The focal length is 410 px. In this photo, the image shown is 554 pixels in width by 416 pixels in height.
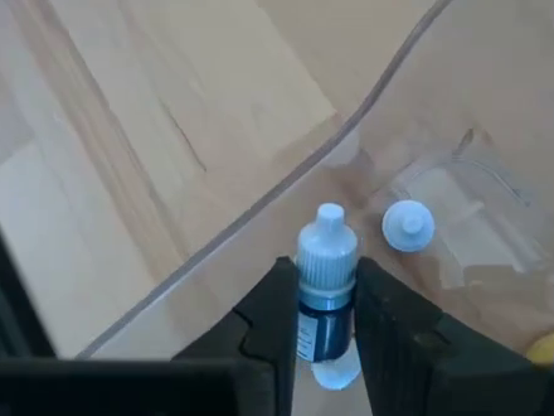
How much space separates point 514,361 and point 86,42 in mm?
243

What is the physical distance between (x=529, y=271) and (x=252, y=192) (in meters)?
0.123

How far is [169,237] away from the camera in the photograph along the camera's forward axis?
0.665 feet

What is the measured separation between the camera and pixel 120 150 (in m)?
0.214

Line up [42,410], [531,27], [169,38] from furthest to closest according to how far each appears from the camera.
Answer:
[169,38]
[531,27]
[42,410]

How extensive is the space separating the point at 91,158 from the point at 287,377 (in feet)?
0.603

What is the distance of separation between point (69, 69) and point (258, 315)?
211 millimetres

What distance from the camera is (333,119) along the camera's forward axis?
0.187m

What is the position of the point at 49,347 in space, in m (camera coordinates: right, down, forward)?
(-0.119, 0.073, 0.215)

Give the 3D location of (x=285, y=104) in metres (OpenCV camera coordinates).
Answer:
(0.004, -0.049, 0.193)

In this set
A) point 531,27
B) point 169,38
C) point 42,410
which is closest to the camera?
point 42,410

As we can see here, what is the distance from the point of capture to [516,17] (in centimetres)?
17.0

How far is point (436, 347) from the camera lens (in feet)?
0.203

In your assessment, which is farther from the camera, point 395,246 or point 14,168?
point 14,168

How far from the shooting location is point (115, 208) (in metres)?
0.212

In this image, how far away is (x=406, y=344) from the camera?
0.070m

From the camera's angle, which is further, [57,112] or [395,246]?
[57,112]

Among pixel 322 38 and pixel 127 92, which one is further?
pixel 127 92

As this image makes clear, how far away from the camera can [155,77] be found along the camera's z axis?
8.33 inches

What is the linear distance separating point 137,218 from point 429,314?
0.168 metres

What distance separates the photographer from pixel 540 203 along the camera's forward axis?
0.162 meters

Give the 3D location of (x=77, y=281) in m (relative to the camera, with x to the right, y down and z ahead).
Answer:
(-0.104, 0.038, 0.214)

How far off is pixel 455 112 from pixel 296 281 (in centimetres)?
12.5
